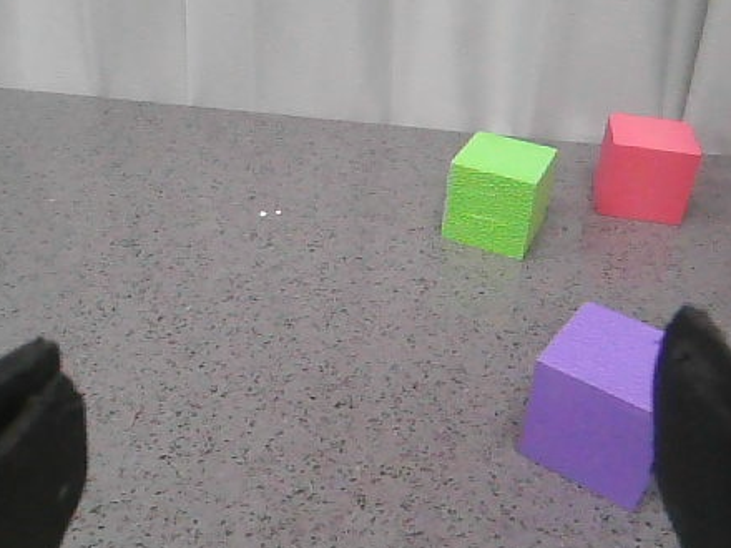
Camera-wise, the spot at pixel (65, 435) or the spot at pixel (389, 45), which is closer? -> spot at pixel (65, 435)
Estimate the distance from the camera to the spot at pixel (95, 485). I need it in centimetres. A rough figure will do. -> 38
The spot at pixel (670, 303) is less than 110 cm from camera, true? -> yes
